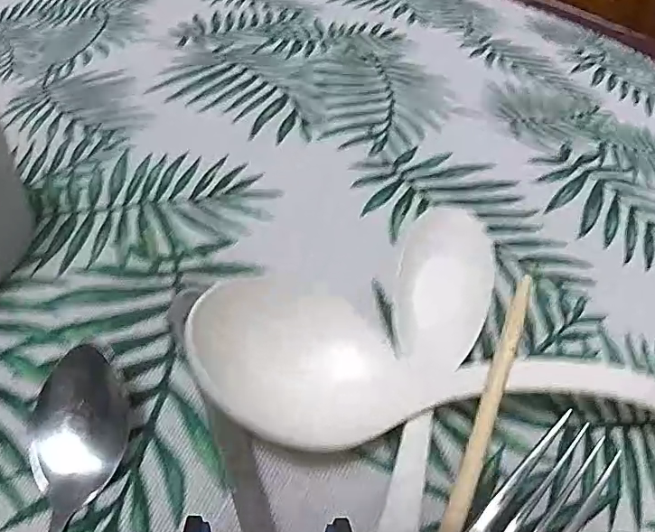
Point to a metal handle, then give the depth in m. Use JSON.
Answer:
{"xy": [262, 523], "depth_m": 0.121}

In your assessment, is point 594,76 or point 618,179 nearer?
point 618,179

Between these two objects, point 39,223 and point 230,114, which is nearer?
point 39,223

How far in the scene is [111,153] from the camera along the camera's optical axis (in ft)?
0.791

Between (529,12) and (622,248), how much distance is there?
36.0 cm

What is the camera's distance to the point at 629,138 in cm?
31.3

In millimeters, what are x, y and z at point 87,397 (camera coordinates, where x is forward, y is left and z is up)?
(133, 63, -33)

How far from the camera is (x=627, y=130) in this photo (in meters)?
0.323

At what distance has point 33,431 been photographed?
129 millimetres

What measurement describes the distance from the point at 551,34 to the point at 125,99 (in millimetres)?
365

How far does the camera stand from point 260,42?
0.340 m

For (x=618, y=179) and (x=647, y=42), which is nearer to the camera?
(x=618, y=179)

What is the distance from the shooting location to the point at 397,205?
226 mm

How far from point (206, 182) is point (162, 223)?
1.19 inches

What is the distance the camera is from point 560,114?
0.317 metres

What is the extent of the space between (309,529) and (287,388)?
1.50 inches

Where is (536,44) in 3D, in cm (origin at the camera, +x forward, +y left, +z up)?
(40.9, -17.0, 18.8)

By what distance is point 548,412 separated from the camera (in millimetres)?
163
